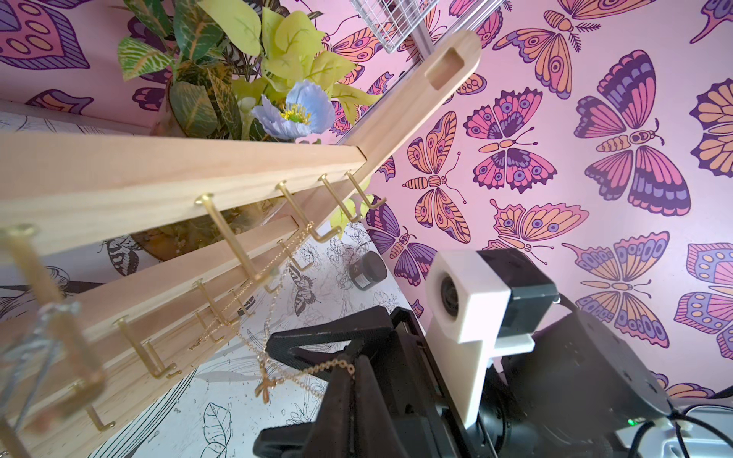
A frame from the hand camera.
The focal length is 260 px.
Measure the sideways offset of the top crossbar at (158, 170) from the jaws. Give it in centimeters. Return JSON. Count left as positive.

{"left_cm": 5.2}

